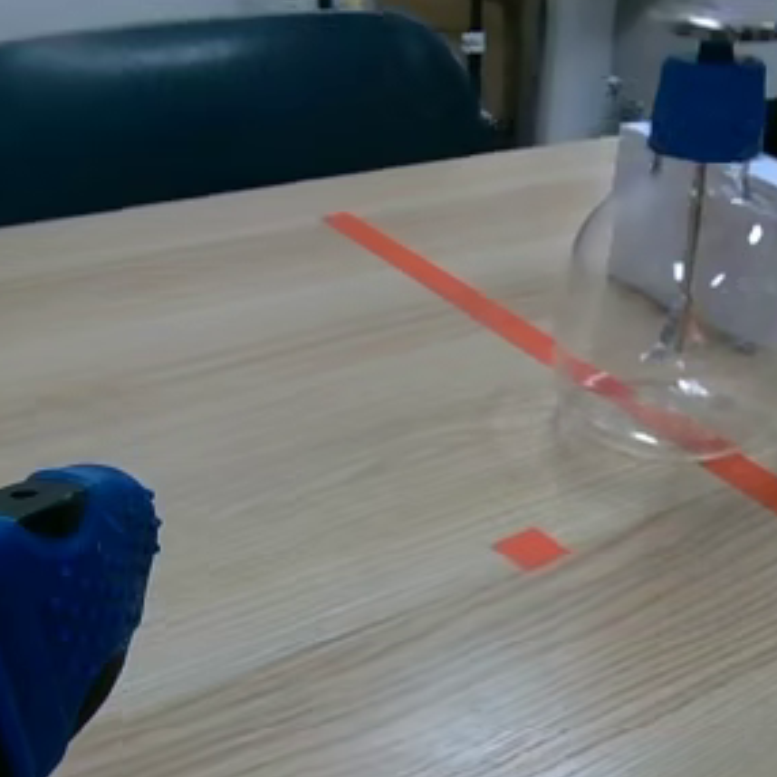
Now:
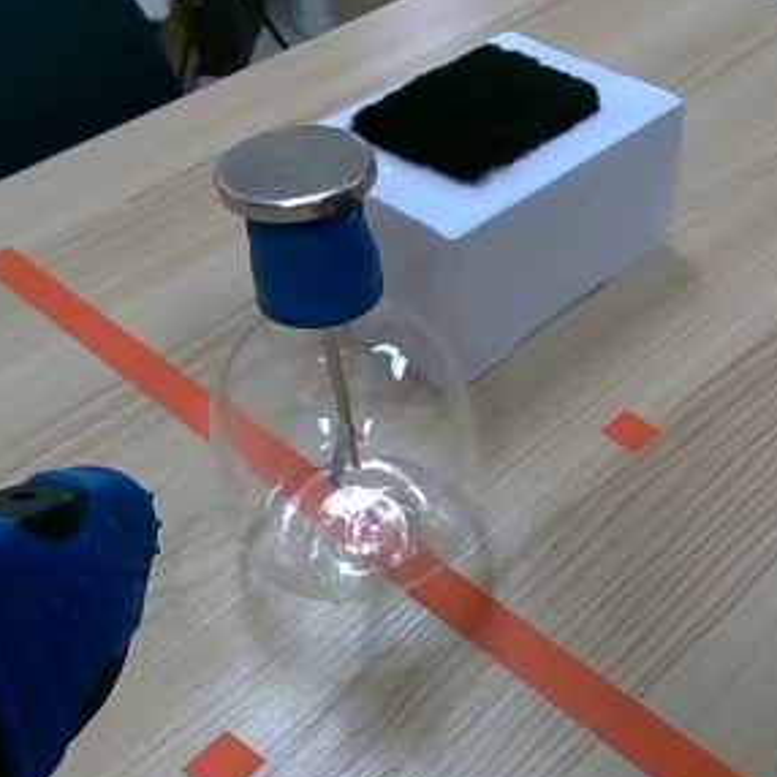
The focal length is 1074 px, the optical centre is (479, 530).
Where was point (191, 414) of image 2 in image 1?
[505, 329]
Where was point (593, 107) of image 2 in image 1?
out of view
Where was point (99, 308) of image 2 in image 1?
[424, 257]
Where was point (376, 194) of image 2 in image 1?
hidden
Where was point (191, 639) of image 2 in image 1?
[500, 464]
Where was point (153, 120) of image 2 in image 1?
[476, 161]
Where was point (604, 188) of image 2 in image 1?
out of view
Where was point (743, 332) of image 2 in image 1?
out of view
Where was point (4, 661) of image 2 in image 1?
on the gripper
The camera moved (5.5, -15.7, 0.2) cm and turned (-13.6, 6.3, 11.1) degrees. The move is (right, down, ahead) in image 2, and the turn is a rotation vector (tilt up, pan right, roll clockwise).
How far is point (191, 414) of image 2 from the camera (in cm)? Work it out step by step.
Same point in image 1: (505, 329)
Lens distortion: small
With the camera's turn undone = (505, 329) rotated by (13.6, -6.3, -11.1) degrees = (316, 57)
Disparity in y = 57 − 414 = -357 px
Pixels from centre = 57 − 530 = -473 px
Depth = (focal length × move down − pixels from centre × move ahead) / disparity = (1074 × (-15.7) − (-473) × 0.2) / (-357) = (-16861.8 − (-94.6)) / (-357) = -16767.2 / (-357) = 47.0 cm
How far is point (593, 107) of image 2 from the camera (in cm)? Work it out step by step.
Same point in image 1: out of view, so can't triangulate
Estimated depth ≈ 47.9 cm
